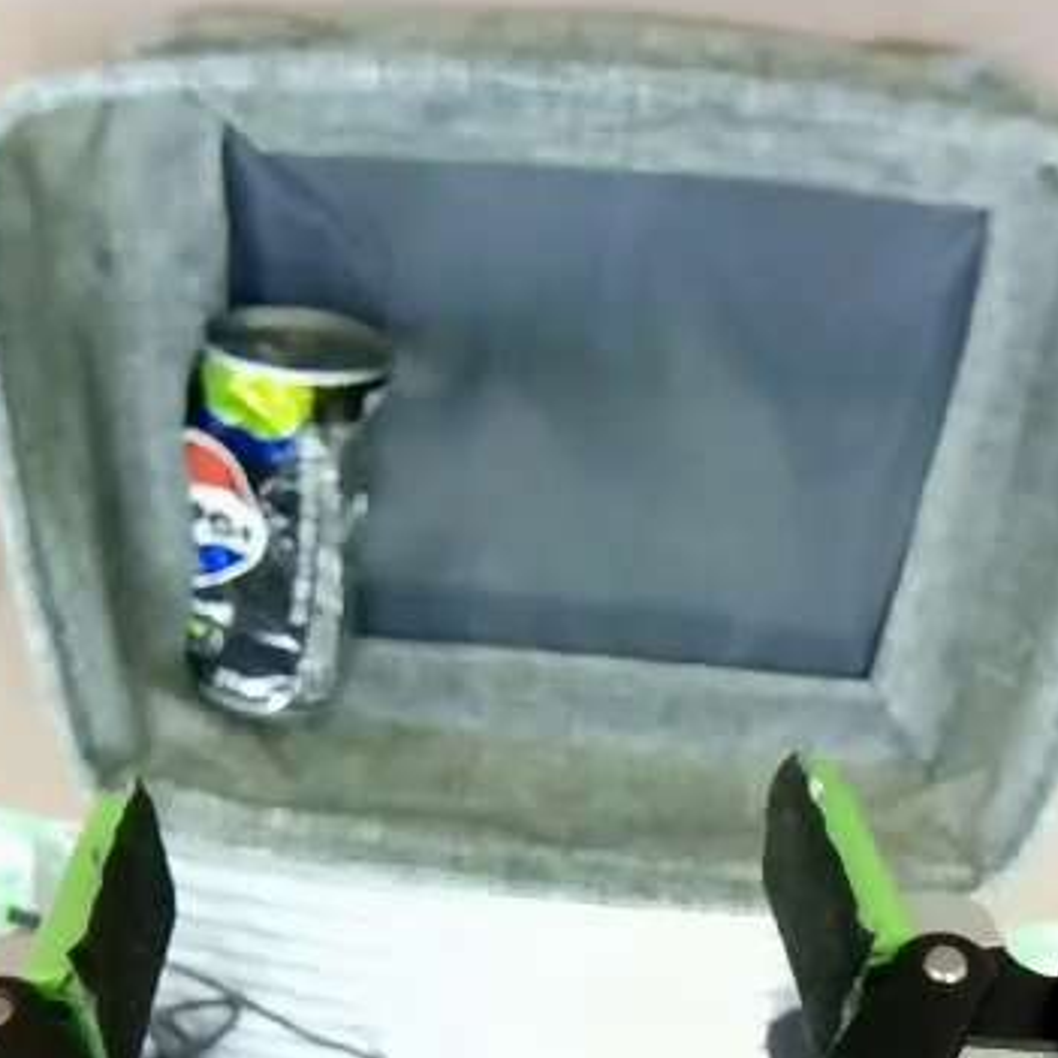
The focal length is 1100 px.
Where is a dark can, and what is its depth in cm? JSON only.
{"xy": [290, 381], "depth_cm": 26.3}
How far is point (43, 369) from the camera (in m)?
0.266
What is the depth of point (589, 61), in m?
0.193
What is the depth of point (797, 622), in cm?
33.3
